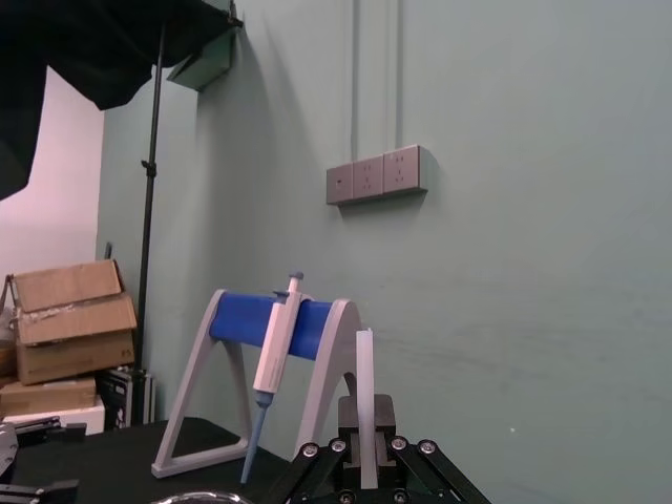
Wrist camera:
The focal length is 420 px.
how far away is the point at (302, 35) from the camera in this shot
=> about 1.2 meters
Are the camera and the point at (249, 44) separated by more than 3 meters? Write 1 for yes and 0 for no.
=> 0
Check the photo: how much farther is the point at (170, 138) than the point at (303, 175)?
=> about 0.7 meters
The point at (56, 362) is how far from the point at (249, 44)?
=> about 1.5 meters
